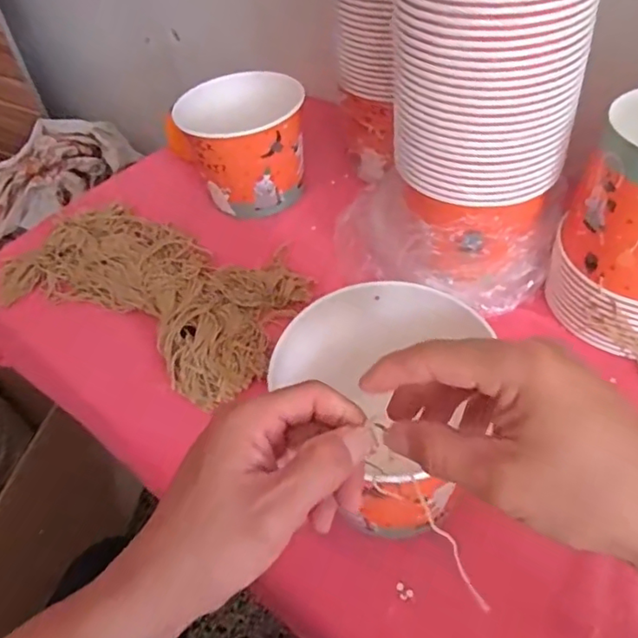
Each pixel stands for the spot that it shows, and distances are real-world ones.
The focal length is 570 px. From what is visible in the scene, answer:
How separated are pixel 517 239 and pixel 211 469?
15.08 inches

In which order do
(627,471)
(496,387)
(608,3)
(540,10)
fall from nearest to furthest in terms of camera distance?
(627,471), (496,387), (540,10), (608,3)

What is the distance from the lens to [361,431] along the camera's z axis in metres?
0.300

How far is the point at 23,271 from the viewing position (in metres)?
0.687

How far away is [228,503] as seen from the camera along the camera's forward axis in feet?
0.907

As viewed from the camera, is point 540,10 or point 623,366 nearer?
point 540,10

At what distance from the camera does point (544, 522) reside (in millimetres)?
247

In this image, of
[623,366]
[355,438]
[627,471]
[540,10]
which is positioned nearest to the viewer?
[627,471]

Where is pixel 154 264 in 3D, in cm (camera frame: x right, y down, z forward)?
(-18.5, -6.2, 64.8)

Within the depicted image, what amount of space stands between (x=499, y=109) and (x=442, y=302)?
182 millimetres

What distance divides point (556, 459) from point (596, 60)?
57.1 cm

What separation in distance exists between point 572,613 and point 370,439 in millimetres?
240

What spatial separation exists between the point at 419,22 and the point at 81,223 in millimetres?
479

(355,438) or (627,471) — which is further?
(355,438)

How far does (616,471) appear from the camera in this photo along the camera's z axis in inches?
9.19

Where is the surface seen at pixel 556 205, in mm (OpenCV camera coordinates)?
(245, -117, 576)

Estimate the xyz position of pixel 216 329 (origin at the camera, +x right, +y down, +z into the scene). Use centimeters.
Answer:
(-10.3, 1.0, 58.3)

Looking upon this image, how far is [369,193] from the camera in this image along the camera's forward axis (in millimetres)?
679

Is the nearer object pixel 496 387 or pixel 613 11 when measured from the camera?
pixel 496 387

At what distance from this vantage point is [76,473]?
2.806 feet

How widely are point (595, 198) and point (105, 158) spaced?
105.7cm

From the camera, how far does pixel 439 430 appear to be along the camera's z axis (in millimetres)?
277

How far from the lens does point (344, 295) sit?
1.486 ft
